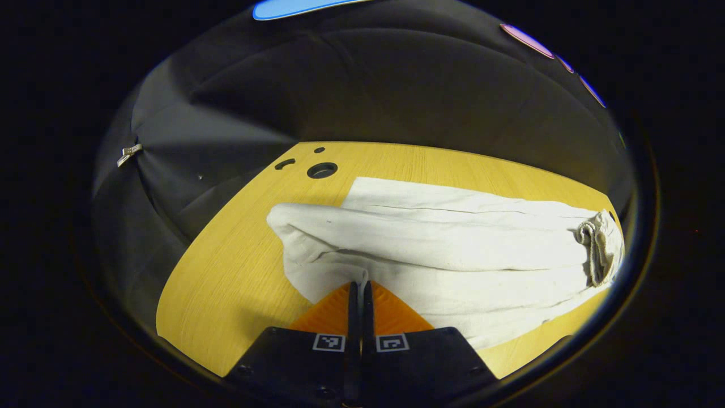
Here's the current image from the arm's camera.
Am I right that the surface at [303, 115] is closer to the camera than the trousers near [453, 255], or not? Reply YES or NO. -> NO
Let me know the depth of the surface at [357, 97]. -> 0.260 meters
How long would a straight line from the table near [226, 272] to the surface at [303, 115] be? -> 0.342 meters
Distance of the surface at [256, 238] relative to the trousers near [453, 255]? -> 0.213 meters
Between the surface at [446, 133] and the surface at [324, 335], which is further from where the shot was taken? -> The surface at [446, 133]
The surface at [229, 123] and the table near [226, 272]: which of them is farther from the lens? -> The surface at [229, 123]
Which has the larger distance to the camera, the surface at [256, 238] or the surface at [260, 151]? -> The surface at [260, 151]
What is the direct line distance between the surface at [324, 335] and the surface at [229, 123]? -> 0.500 meters
